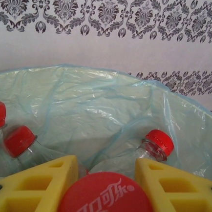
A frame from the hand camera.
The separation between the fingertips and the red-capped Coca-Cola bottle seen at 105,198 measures 3.3 cm.
